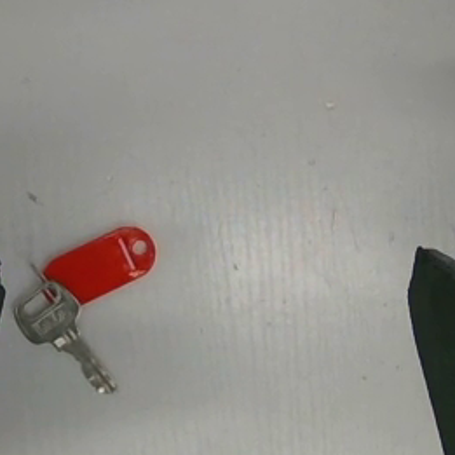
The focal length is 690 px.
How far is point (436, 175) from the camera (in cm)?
31.5
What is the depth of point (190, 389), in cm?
28.5
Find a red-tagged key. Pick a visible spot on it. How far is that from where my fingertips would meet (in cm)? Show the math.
Where the fingertips would meet: pixel (206, 260), depth: about 14.9 cm
Red-tagged key: pixel (114, 258), depth: about 28.1 cm
Forward = object depth - fingertip depth = 28.1 - 14.9 = 13.2 cm
Right of the fingertips: about -3.8 cm
Down from the fingertips: about 1.5 cm
Distance = sqrt(forward^2 + right^2 + down^2) = sqrt(13.2^2 + (-3.8)^2 + 1.5^2) = 13.8 cm
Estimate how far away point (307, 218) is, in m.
0.301
